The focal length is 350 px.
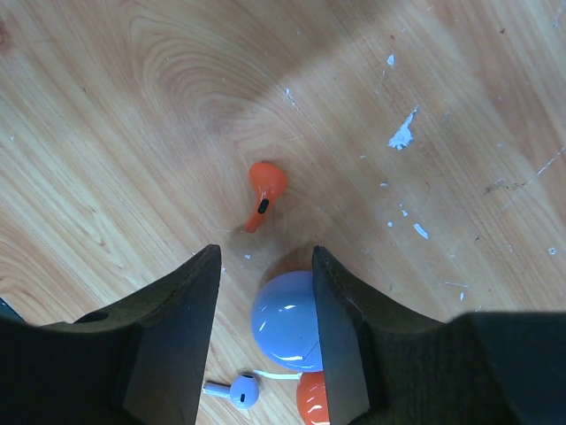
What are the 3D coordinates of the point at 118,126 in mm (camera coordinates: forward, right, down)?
(150, -71, -37)

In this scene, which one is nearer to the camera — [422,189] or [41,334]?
[41,334]

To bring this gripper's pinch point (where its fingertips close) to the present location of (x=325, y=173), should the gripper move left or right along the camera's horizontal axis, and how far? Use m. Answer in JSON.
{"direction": "right", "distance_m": 0.025}

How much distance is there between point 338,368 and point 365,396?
2.5 centimetres

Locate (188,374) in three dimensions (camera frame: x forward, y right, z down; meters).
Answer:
(0.099, -0.027, 0.047)

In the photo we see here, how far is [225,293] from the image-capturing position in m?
0.173

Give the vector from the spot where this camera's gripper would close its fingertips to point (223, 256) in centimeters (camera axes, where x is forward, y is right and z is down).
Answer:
(1.6, -2.1, 0.3)

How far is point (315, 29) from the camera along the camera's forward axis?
4.98 inches

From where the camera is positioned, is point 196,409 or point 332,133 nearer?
point 196,409

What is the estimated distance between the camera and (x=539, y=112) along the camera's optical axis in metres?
0.126

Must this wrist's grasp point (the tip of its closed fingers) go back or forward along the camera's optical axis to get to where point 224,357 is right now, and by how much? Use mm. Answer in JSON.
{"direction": "forward", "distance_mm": 39}

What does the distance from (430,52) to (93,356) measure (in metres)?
0.135

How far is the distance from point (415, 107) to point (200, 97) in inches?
3.36

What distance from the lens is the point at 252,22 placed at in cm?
12.9

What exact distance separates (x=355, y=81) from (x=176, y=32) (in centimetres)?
7.2

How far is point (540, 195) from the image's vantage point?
0.136 m

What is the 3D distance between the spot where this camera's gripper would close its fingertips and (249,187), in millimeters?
31

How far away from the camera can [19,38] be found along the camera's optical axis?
0.143m

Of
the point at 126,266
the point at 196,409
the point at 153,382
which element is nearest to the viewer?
the point at 153,382

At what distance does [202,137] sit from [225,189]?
0.080 ft

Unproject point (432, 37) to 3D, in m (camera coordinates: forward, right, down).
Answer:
(0.122, 0.055, -0.062)

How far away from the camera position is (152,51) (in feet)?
0.451

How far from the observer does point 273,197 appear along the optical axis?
141mm

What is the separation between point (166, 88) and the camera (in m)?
0.142

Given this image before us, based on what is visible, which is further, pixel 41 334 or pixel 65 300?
pixel 65 300

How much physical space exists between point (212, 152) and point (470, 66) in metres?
0.105

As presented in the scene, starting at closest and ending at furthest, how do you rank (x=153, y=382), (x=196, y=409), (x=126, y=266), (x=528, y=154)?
(x=153, y=382), (x=196, y=409), (x=528, y=154), (x=126, y=266)
